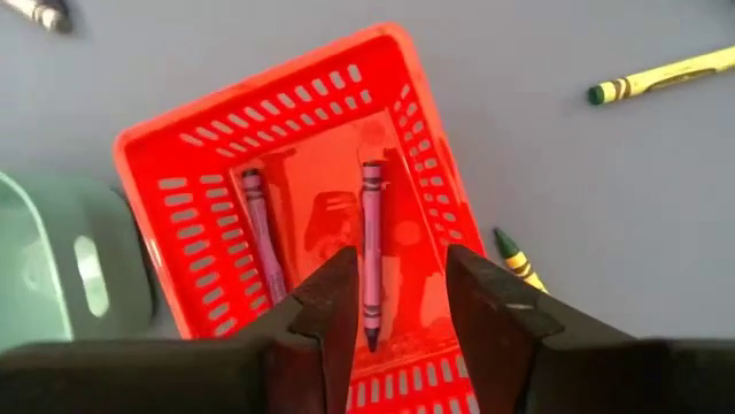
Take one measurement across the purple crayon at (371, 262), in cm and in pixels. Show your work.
Physical size: about 9.0 cm
Opposite edges: (371, 162), (371, 351)
Apparent size = 351 - 162 = 189 px
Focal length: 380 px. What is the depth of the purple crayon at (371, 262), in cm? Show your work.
Distance from the camera = focal length * physical size / apparent size = 380 * 9.0 / 189 = 18.1 cm
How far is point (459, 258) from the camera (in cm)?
9.7
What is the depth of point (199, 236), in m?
0.157
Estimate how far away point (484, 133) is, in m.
0.173
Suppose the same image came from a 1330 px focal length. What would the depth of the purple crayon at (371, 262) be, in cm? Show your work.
Distance from the camera = focal length * physical size / apparent size = 1330 * 9.0 / 189 = 63.3 cm
